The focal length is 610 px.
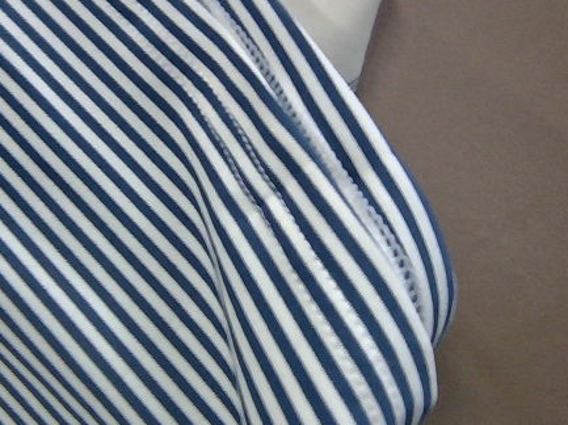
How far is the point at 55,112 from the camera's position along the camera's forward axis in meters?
0.174

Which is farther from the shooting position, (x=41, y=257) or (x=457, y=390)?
(x=457, y=390)

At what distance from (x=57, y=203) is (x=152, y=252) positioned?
0.105 feet

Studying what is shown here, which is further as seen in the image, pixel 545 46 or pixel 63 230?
pixel 545 46

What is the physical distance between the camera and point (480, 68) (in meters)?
0.196

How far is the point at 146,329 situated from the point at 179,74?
7.4 cm

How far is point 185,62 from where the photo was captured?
0.570 feet

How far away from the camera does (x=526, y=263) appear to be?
0.651 ft

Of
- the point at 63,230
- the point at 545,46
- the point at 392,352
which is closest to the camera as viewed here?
the point at 392,352

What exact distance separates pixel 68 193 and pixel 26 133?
0.022 m

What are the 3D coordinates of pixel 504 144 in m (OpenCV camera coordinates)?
(0.069, -0.021, 0.197)

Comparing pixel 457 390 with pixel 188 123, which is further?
pixel 457 390

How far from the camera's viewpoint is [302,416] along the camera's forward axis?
14.9cm

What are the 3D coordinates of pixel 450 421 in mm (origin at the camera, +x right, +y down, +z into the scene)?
(53, 67, 199)

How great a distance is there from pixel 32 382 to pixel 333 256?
0.308ft

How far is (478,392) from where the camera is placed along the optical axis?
0.199m

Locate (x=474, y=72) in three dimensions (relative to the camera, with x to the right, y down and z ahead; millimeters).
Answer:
(59, -44, 196)

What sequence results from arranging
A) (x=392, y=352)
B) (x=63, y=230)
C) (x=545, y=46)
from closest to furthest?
(x=392, y=352), (x=63, y=230), (x=545, y=46)

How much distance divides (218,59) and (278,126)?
27mm

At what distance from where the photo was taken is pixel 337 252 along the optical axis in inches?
6.18

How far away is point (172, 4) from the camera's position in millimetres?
177

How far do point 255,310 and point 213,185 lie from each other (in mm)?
36

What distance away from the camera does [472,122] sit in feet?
0.645
